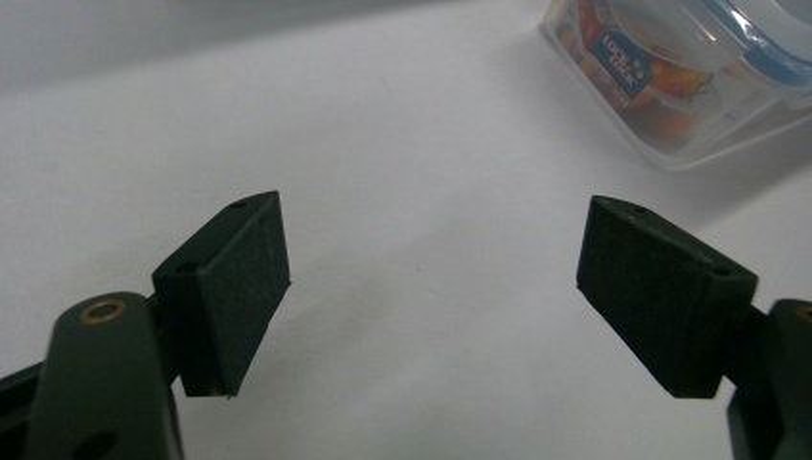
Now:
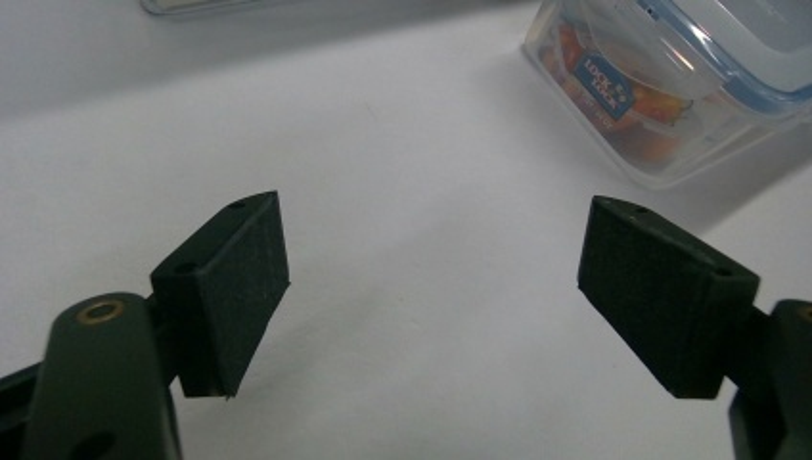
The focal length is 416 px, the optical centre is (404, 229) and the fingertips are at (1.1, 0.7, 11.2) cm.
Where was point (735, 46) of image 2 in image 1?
[759, 16]
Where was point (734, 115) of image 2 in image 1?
[756, 89]
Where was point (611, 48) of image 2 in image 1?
[630, 22]
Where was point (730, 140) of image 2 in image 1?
[751, 117]
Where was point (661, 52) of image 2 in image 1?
[681, 23]
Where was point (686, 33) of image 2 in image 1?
[708, 2]
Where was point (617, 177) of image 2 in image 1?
[632, 157]
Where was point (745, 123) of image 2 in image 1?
[768, 97]
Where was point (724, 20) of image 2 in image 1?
out of view
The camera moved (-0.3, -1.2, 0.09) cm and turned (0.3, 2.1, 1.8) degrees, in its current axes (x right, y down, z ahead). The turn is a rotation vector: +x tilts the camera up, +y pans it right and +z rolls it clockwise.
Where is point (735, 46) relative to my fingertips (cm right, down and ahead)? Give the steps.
In image 1: (759, 16)
Lens distortion: small
With the camera's turn undone = (759, 16) rotated by (-0.3, -2.1, -1.8) degrees = (726, 14)
Parallax in y = 14 - 46 = -32 px
Pixels from centre = 14 - 229 = -215 px
Depth = (focal length * move down - pixels from centre * move ahead) / parallax = (416 * (-1.2) - (-215) * 0.09) / (-32) = (-499.2 - (-19.35)) / (-32) = -479.85 / (-32) = 15.0 cm
Right of the camera: about 12.1 cm
Down from the camera: about -6.7 cm
From the fingertips = (right, down, depth) - fingertips = (12.1, -6.7, 15.0) - (1.1, 0.7, 11.2) = (11.0, -7.4, 3.8) cm
Would the fingertips close on that exact spot? no
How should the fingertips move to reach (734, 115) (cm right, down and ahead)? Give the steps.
In image 1: (756, 89)
Lens distortion: small
With the camera's turn undone = (756, 89) rotated by (-0.3, -2.1, -1.8) degrees = (726, 85)
Parallax in y = 85 - 115 = -30 px
Pixels from centre = 85 - 229 = -144 px
Depth = (focal length * move down - pixels from centre * move ahead) / parallax = (416 * (-1.2) - (-144) * 0.09) / (-30) = (-499.2 - (-12.96)) / (-30) = -486.24 / (-30) = 16.2 cm
Right of the camera: about 13.0 cm
Down from the camera: about -4.5 cm
From the fingertips = (right, down, depth) - fingertips = (13.0, -4.5, 16.2) - (1.1, 0.7, 11.2) = (11.9, -5.2, 5.0) cm
Would the fingertips close on that exact spot? no
